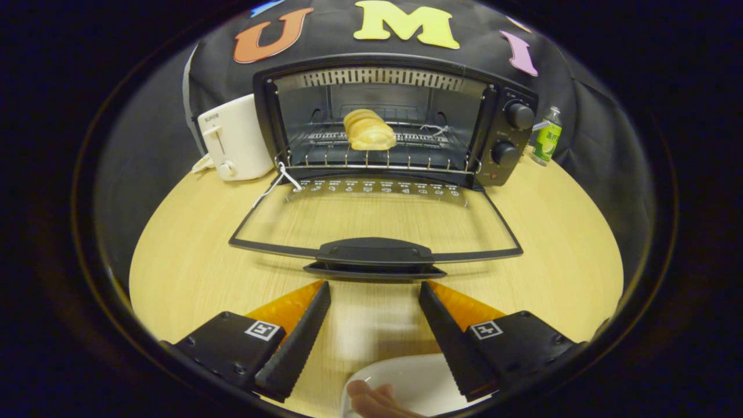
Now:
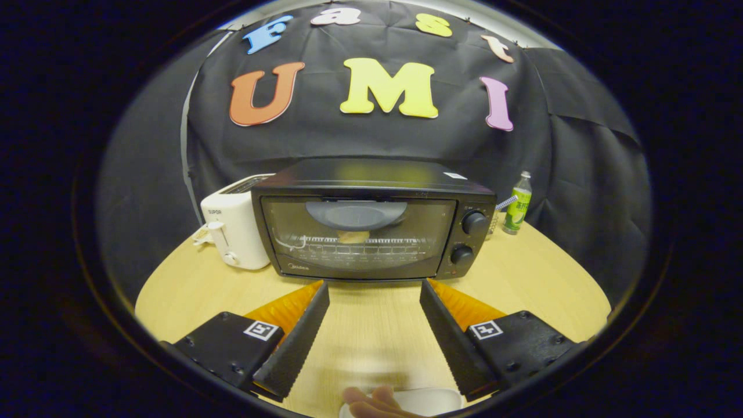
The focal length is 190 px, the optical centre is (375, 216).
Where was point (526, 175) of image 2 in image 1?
[555, 110]
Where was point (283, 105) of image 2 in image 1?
[292, 39]
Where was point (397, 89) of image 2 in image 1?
[414, 23]
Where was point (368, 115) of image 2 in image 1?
[385, 41]
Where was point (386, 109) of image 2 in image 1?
[404, 37]
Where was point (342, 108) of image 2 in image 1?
[356, 35]
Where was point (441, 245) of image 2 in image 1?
[481, 135]
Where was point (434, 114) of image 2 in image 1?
[455, 46]
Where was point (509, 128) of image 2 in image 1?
[535, 73]
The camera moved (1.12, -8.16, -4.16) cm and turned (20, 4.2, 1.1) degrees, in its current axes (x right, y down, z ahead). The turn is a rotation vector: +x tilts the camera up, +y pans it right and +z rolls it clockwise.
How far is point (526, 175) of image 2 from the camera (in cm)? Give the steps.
In image 1: (555, 110)
Lens distortion: too large to triangulate
Estimated depth ≈ 37.0 cm
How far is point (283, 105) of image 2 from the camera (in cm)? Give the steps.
In image 1: (292, 39)
Lens distortion: too large to triangulate
Estimated depth ≈ 46.9 cm
